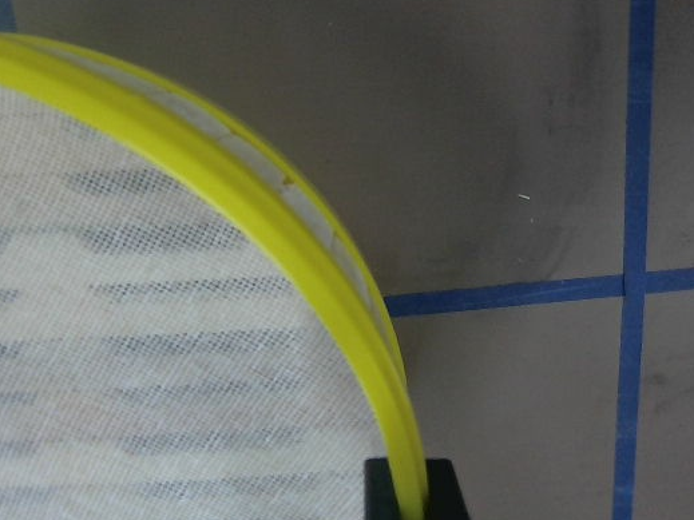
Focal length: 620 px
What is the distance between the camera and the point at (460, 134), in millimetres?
245 mm.
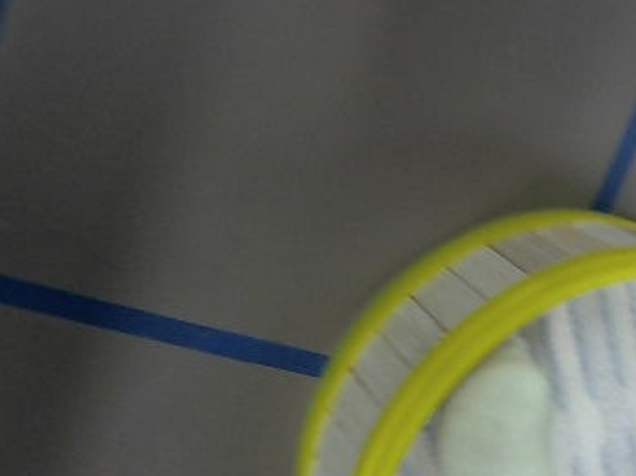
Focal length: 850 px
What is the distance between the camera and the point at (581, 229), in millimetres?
318 mm.
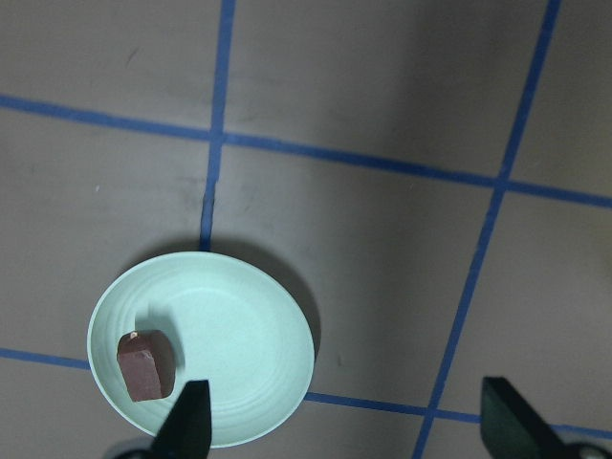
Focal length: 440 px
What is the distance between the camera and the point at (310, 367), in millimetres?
393 mm.
